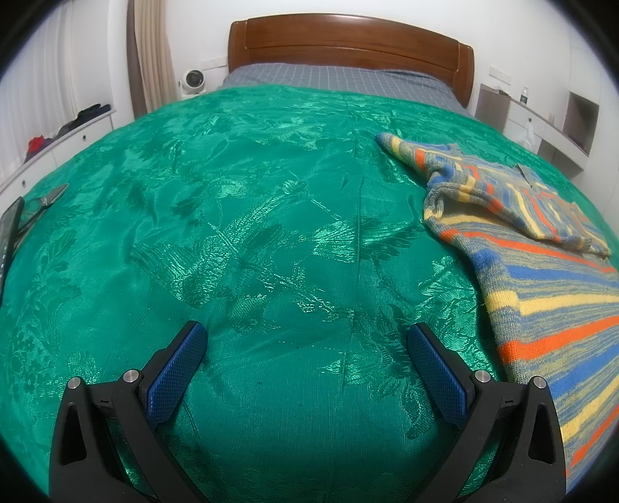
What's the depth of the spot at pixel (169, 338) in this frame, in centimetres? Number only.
8.0
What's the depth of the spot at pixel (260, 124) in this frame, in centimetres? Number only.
29.8
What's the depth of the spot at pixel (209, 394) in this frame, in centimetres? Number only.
7.0
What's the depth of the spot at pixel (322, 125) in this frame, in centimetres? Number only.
30.0
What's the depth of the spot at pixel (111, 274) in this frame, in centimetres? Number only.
9.9
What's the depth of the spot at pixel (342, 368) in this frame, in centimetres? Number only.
7.8
